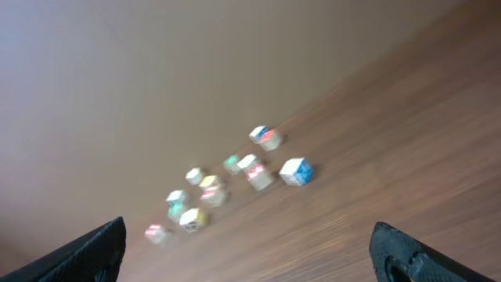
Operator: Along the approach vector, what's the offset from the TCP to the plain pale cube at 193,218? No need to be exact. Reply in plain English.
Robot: Around 306 mm forward.
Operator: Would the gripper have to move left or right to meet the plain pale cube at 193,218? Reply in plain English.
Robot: Left, no doubt.
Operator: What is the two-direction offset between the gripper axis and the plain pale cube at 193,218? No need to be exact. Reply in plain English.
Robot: It's 106 mm left and 267 mm down in the gripper's frame.
